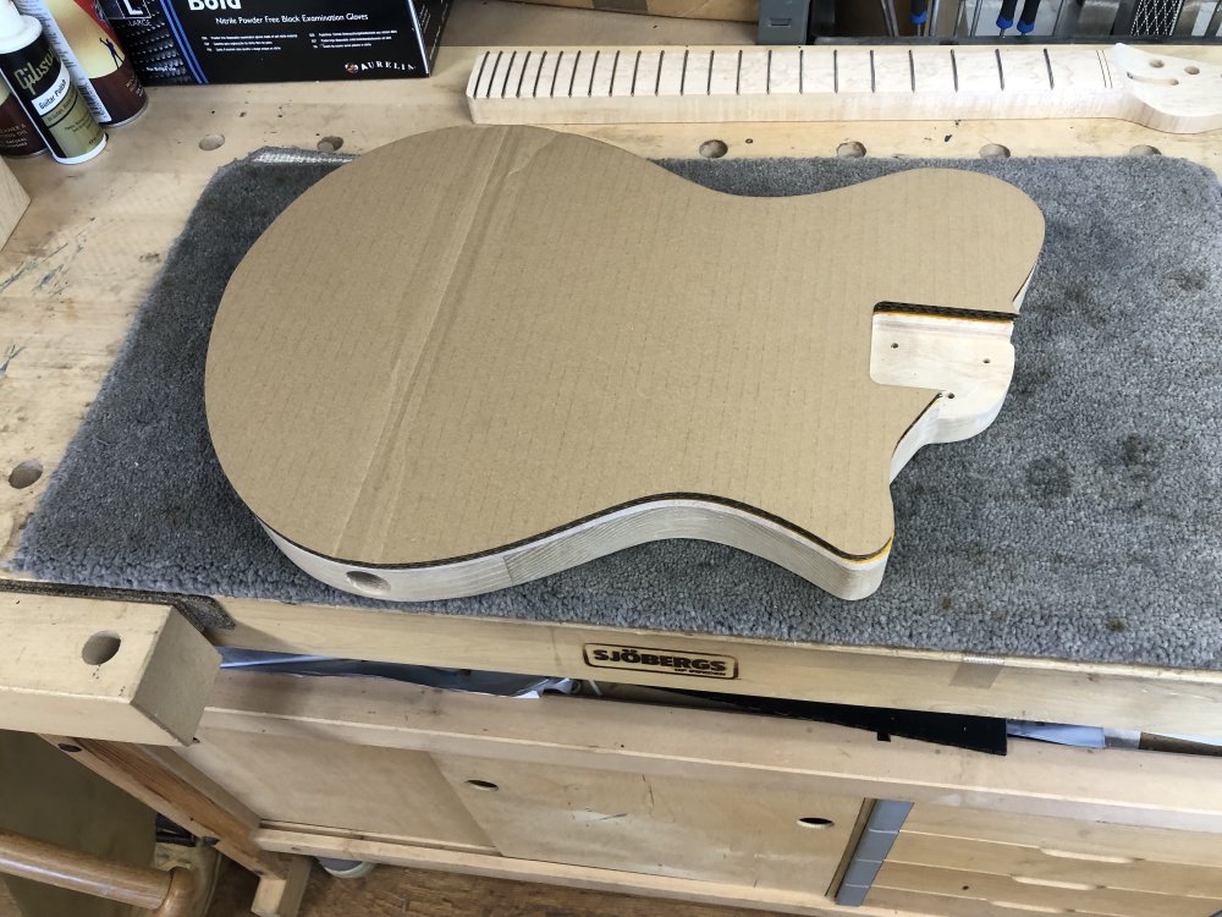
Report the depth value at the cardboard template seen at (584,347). 28.1 inches
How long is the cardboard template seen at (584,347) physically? 15.9 inches
